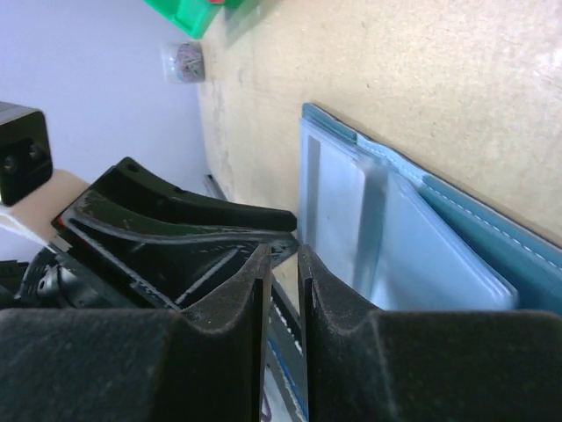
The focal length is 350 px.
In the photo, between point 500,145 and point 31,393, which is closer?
point 31,393

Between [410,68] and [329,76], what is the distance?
0.190 feet

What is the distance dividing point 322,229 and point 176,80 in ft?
1.404

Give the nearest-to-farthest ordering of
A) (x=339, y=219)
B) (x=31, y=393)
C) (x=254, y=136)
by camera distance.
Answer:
(x=31, y=393) < (x=339, y=219) < (x=254, y=136)

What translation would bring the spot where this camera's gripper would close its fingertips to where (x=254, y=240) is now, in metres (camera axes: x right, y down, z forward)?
(-0.017, -0.002, 0.047)

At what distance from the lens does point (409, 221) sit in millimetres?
117

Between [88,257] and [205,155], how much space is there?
529 millimetres

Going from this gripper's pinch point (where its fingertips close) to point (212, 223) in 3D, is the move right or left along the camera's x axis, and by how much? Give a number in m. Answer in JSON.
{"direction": "left", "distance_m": 0.047}

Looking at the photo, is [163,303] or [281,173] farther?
[281,173]

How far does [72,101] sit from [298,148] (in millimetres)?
540

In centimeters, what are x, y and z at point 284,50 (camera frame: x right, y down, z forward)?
(-0.2, -10.1, 21.0)

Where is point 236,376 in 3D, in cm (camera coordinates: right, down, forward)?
(-0.9, 2.9, 6.1)

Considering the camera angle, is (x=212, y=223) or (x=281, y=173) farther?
(x=281, y=173)

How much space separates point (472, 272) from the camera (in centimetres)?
9.0

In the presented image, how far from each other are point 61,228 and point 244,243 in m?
0.100

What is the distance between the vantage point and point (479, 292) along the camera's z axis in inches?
3.48

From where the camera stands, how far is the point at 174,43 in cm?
49.3

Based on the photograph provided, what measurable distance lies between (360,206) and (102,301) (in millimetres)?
168

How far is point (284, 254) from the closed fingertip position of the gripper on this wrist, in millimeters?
54

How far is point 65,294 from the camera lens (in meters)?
0.211

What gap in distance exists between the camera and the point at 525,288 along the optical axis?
0.280 ft

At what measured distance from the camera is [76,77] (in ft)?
1.871

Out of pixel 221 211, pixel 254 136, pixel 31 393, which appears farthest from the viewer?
pixel 254 136

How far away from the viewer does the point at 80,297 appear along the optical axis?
20.9 centimetres

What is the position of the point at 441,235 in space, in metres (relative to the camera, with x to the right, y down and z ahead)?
(0.046, 0.006, 0.102)

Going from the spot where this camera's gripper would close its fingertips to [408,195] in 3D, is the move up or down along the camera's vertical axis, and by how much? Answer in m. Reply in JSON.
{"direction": "up", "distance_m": 0.023}

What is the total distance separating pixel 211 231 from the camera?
19.5 centimetres
